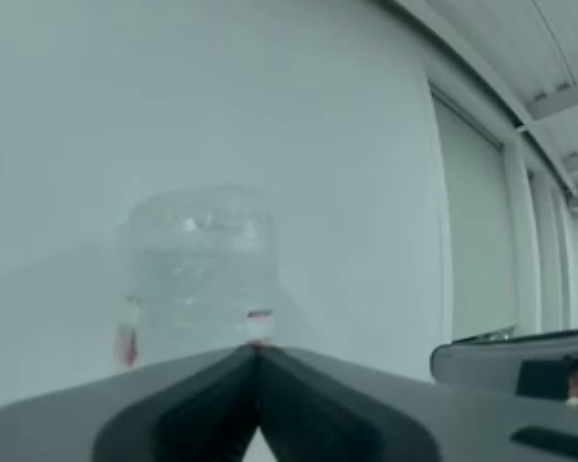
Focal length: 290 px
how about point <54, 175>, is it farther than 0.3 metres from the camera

Yep.

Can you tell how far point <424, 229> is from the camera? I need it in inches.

Looks like 45.0 inches.

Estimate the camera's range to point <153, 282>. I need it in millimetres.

That's 354 millimetres.

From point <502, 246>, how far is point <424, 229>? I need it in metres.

Approximately 1.519 metres.

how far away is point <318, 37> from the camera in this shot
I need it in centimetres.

Estimated at 100.4 centimetres.

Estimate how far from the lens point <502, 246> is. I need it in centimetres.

I'd say 208.8 centimetres.

